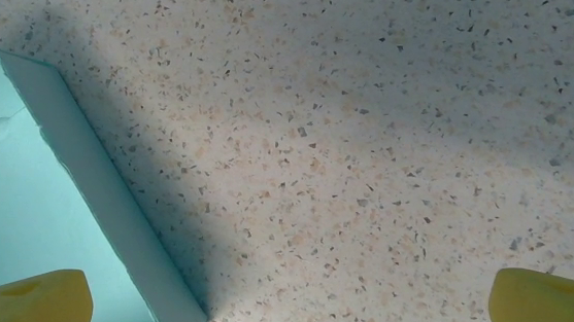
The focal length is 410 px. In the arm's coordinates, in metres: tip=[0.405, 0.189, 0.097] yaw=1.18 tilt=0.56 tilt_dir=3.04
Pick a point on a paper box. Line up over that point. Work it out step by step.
Paper box: at (41, 202)
Going straight down, the gripper lands at: (323, 232)
Error right in the image ≈ -0.143 m
Error up in the image ≈ 0.012 m
Image right, in the arm's axes = (cos(yaw), sin(yaw)) = (cos(1.18), sin(1.18)) = (0.381, 0.925)
Image up, in the arm's axes = (-sin(yaw), cos(yaw)) = (-0.925, 0.381)
Move = error right × image right + error up × image up = -0.143 × (0.381, 0.925) + 0.012 × (-0.925, 0.381) = (-0.066, -0.128) m
Target = tip + move = (0.405, 0.189) + (-0.066, -0.128) = (0.339, 0.061) m
Length of the move = √((-0.066)² + (-0.128)²) = 0.144 m
Lined up already (within 0.02 m)? 0.144 ≥ 0.02, so no
